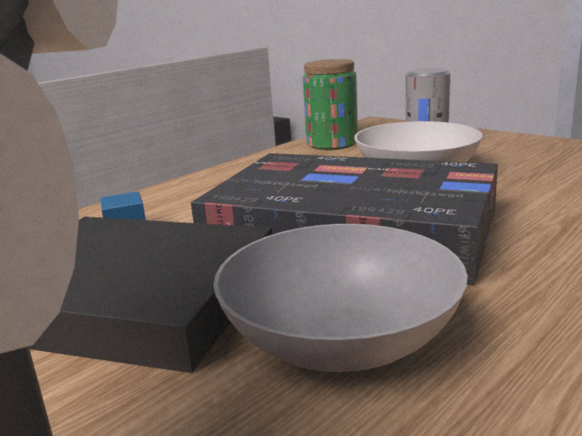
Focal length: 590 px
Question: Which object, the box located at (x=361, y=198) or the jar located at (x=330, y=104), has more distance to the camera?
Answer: The jar.

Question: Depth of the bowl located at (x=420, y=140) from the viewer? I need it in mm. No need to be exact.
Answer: Approximately 872 mm.

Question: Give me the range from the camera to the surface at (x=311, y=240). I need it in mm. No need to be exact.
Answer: Approximately 509 mm.

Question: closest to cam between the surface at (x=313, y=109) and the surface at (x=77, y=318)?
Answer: The surface at (x=77, y=318).

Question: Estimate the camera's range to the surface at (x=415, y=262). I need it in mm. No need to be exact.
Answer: Approximately 476 mm.

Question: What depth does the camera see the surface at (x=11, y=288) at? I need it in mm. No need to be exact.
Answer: Approximately 194 mm.

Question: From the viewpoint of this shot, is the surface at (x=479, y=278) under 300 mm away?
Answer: Nope.

